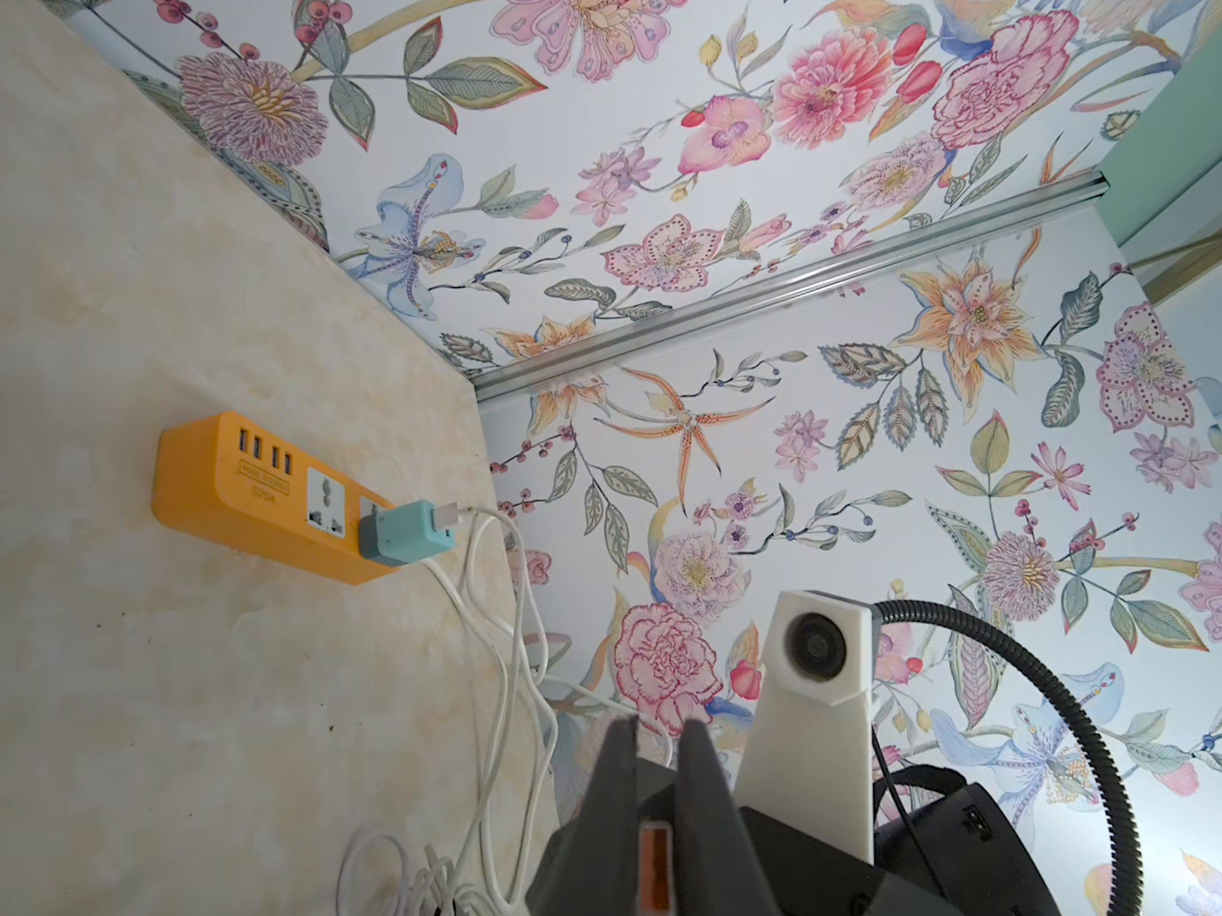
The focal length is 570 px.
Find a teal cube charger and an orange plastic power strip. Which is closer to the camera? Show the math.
Teal cube charger: at (408, 534), depth ≈ 35.8 cm
Orange plastic power strip: at (250, 489), depth ≈ 28.3 cm
Comparison: 28.3 < 35.8
Closer: orange plastic power strip
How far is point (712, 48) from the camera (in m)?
0.459
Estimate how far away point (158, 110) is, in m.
0.339
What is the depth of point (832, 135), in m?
0.602
